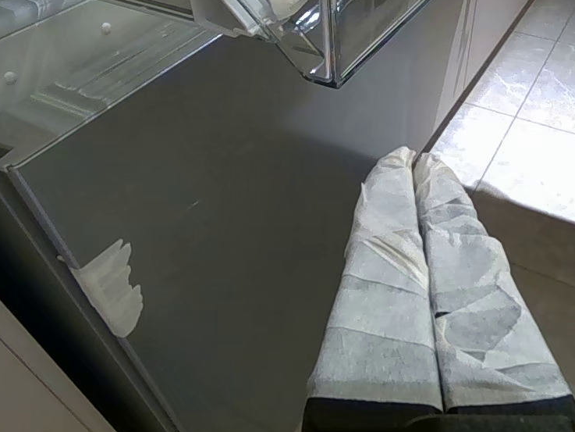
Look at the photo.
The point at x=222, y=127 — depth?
46.1 cm
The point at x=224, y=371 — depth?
65.2 cm
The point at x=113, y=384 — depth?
54.1 cm
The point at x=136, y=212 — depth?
41.6 cm
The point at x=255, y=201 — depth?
55.5 cm
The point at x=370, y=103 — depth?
72.3 cm
